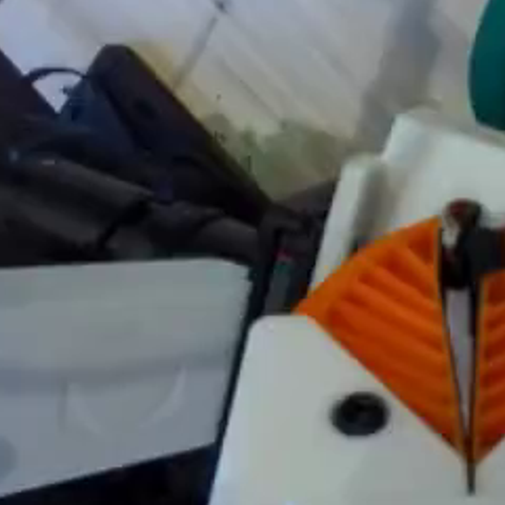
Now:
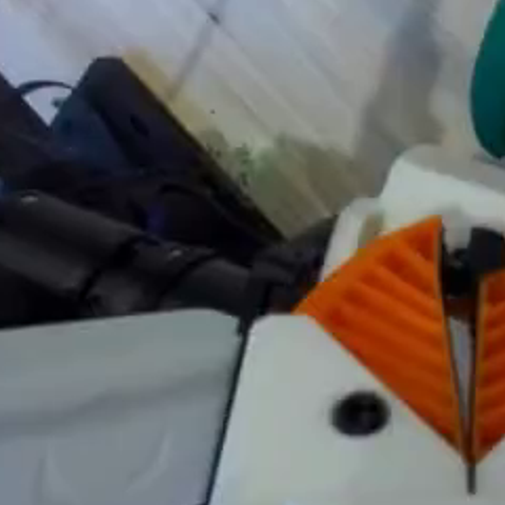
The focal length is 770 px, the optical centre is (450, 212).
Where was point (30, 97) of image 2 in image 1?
[39, 84]
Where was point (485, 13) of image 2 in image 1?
out of view
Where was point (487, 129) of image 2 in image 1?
[485, 108]
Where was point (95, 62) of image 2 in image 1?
[104, 48]
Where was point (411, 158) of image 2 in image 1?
[411, 116]
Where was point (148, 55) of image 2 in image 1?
[155, 43]
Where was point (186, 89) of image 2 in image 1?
[192, 75]
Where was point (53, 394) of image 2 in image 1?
[80, 321]
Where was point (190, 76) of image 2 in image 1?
[197, 63]
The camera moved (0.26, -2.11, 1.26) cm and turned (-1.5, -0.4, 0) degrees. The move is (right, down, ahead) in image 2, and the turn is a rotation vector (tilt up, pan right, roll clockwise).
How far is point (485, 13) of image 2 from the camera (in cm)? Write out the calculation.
Same point in image 1: out of view, so can't triangulate
Estimated depth ≈ 36.8 cm
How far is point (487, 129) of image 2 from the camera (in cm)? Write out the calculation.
Same point in image 1: (485, 108)
Lens distortion: small
Without the rotation = (485, 108) rotated by (1.5, 0.4, 0) degrees = (491, 87)
Parallax in y = 87 - 129 = -42 px
Pixels from centre = 87 - 212 = -125 px
Depth = (focal length * move down - pixels from centre * move ahead) / parallax = (770 * (-2.11) - (-125) * 1.26) / (-42) = (-1624.7 - (-157.5)) / (-42) = -1467.2 / (-42) = 34.9 cm
